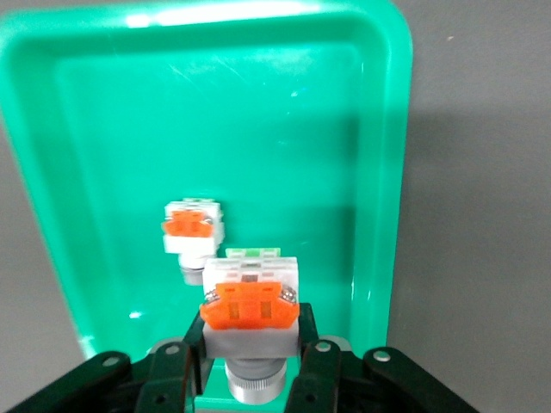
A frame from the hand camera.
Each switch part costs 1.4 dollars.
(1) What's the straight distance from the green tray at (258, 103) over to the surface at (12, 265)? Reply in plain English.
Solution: ~28 centimetres
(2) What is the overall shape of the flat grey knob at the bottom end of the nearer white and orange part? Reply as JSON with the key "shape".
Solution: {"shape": "round"}
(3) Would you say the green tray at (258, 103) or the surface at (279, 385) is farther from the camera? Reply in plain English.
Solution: The green tray at (258, 103) is the farther one.
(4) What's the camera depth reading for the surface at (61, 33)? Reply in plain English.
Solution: Its depth is about 21 centimetres.
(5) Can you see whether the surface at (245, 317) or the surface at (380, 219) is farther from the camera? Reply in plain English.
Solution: Farther: the surface at (380, 219)
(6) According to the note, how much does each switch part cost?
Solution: 1.4 dollars
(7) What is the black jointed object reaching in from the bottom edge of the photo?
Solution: It is a robot gripper.
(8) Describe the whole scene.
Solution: A black gripper reaches in from the bottom over a shiny green tray on a grey surface. Two similar white parts with orange pieces and ridged grey ends can be seen, one between the gripper's fingers and the other lying farther back in the tray. The rest of the tray looks mostly empty.
